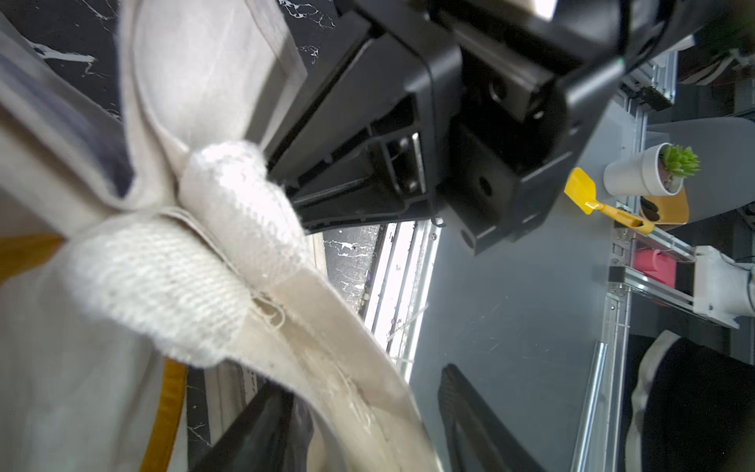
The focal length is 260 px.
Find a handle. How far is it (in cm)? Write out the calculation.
Position in the image: (630, 220)
Opposite edges: (602, 208), (652, 230)
Span in the image = √((652 - 602)² + (230 - 208)²) = 55 px
Real span ≈ 11.3 cm
Distance = focal length · real span / span in the image = 260 · 11.3 / 55 = 53.4 cm
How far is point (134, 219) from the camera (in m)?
0.053
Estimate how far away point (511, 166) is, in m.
0.070
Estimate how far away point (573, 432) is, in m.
0.489
